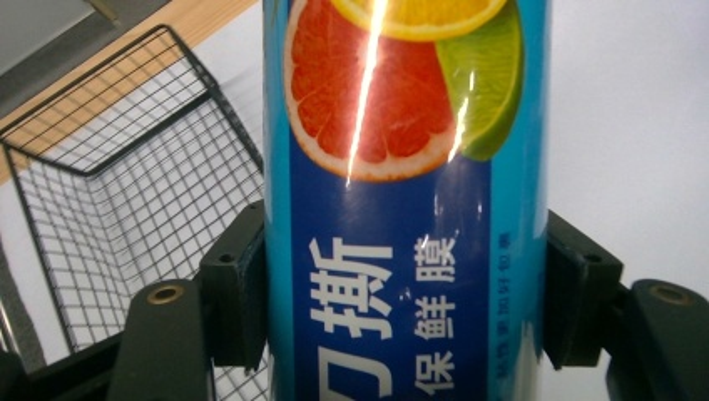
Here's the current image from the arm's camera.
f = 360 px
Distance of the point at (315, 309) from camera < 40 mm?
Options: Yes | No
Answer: No
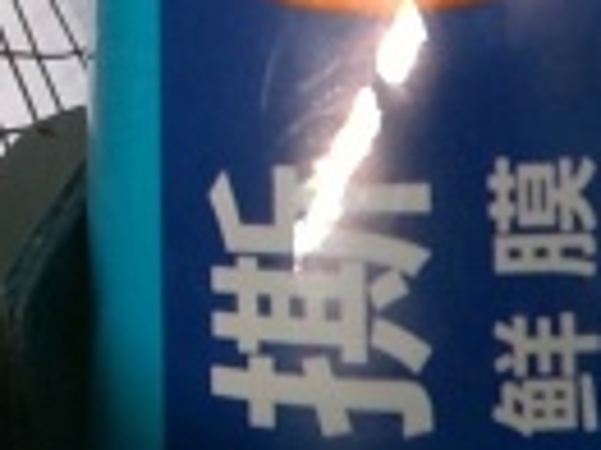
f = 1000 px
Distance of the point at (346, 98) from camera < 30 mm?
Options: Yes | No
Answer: No
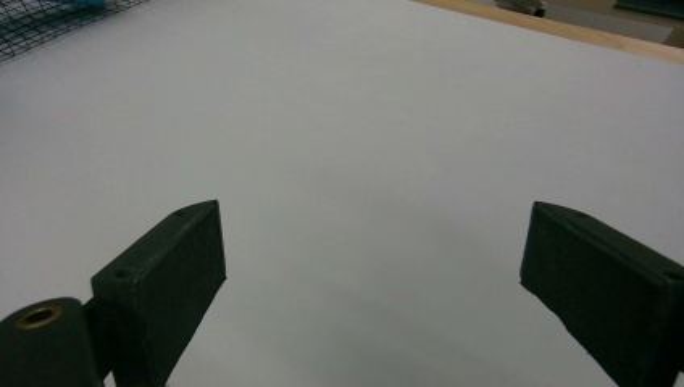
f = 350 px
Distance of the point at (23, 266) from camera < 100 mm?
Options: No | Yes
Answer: No
